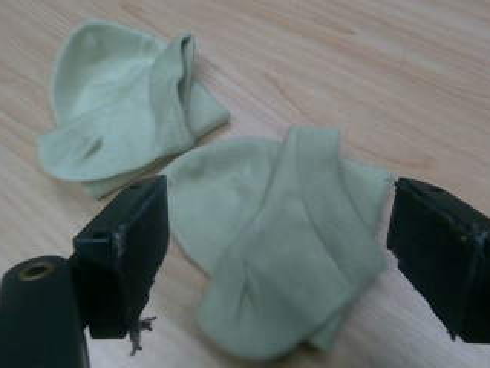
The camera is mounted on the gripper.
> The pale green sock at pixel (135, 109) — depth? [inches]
Around 6.5 inches
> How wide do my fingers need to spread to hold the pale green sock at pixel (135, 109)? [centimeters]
Around 8.6 centimeters
